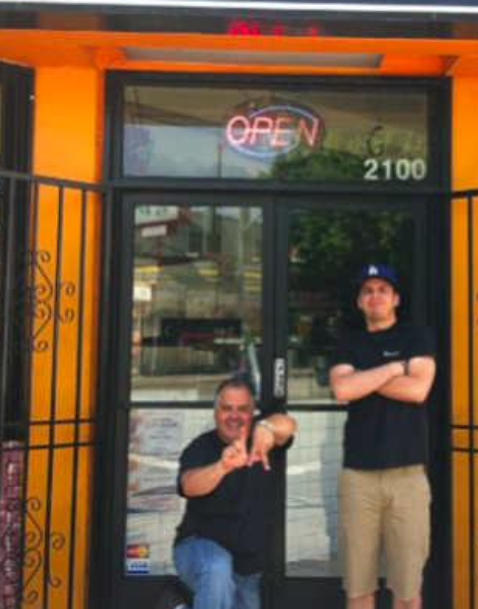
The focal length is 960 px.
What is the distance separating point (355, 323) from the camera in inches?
205

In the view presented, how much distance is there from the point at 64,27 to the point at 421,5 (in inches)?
62.4

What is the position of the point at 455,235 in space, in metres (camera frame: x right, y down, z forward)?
(1.12, -0.36, 4.94)

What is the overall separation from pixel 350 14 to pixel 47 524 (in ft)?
9.23

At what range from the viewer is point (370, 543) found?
14.3ft

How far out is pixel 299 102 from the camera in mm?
5073

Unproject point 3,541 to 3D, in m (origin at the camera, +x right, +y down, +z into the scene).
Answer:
(-1.13, 1.14, 4.72)

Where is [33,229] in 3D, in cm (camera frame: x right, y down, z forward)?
(-101, -37, 478)

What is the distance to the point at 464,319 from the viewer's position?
4.91 metres

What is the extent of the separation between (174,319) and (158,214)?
564 millimetres

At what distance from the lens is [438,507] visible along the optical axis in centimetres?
493

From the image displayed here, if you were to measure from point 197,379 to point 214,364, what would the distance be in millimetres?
122

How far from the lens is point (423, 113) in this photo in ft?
16.6

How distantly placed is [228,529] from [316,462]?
101 centimetres

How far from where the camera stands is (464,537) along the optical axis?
486cm

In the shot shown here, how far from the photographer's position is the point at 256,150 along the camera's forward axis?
5.07m

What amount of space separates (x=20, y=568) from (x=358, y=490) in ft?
5.51

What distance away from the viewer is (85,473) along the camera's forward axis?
495cm
